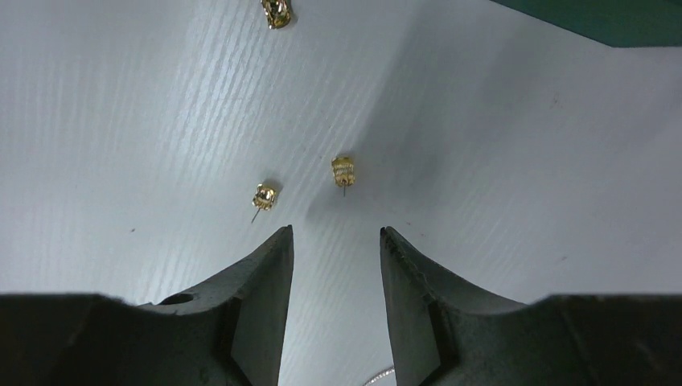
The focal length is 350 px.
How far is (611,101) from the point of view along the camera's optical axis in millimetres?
136

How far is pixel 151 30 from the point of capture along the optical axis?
13.8 cm

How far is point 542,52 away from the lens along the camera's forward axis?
131 mm

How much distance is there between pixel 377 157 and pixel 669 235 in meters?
0.137

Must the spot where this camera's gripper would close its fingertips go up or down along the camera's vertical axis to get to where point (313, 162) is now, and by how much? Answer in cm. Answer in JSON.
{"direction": "up", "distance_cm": 3.1}

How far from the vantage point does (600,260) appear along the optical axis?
163 millimetres

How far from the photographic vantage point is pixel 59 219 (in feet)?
0.574

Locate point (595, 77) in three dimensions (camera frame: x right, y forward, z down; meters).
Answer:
(0.099, 0.133, -0.045)

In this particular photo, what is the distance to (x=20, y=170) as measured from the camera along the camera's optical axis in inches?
6.53

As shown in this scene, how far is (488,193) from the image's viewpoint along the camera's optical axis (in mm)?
154

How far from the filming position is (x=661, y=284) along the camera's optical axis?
166 millimetres

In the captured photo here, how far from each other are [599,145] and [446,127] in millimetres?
64

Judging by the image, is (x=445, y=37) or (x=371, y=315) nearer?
(x=445, y=37)

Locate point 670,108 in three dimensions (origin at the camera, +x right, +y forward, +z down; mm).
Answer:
(130, 136, -34)

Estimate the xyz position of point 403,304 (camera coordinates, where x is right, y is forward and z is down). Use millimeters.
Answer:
(17, 89, 28)

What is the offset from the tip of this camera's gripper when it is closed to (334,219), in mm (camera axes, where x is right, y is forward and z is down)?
(0, 15, -5)

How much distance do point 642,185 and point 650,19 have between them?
0.067 meters

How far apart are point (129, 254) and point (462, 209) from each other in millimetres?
169

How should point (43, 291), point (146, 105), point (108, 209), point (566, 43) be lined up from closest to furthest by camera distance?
point (566, 43) → point (146, 105) → point (108, 209) → point (43, 291)

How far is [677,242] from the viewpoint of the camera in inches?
6.19

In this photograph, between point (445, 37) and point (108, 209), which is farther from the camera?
point (108, 209)

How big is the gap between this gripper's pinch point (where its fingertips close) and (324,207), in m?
0.017

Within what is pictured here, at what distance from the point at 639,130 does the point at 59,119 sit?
248 mm

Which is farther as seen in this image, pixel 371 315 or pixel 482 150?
pixel 371 315

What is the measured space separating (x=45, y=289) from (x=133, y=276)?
56 millimetres

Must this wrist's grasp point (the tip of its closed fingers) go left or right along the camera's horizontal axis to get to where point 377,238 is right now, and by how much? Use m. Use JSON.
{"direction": "right", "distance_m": 0.020}

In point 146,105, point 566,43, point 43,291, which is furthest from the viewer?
point 43,291
